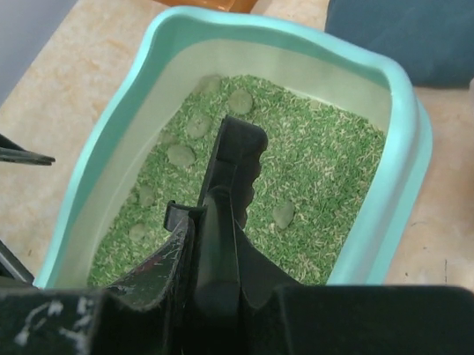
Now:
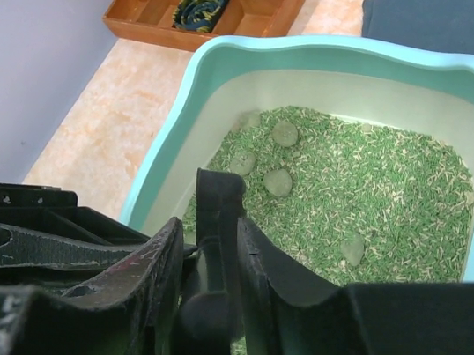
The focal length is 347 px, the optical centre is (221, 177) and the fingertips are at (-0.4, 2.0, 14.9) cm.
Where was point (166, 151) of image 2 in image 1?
[125, 108]
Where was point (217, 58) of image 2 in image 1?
[176, 26]
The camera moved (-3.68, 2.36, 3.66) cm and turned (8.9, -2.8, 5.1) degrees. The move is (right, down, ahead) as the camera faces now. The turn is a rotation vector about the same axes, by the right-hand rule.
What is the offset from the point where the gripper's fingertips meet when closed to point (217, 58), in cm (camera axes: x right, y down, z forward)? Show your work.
Match in image 1: (176, 26)
Lens distortion: small
Corrected for the turn = (176, 26) rotated by (-8.9, 2.8, -5.1) degrees = (185, 91)
Shift in y = 91 - 58 = 33 px
Pixels from centre = 91 - 177 = -86 px
Depth = (focal length × move down - pixels from centre × move ahead) / shift = (347 × 2.36 - (-86) × 3.66) / 33 = (818.92 - (-314.76)) / 33 = 1133.68 / 33 = 34.4 cm
Right of the camera = (x - centre x) × depth / focal length = (217 - 221) × 34.4 / 347 = -0.4 cm
Down from the camera = (y - centre y) × depth / focal length = (58 - 177) × 34.4 / 347 = -11.8 cm
Offset = (right, down, depth) - fingertips = (-0.4, -11.8, 34.4) - (-0.4, 2.0, 14.9) = (0.0, -13.8, 19.5) cm
Would the fingertips close on that exact spot? no
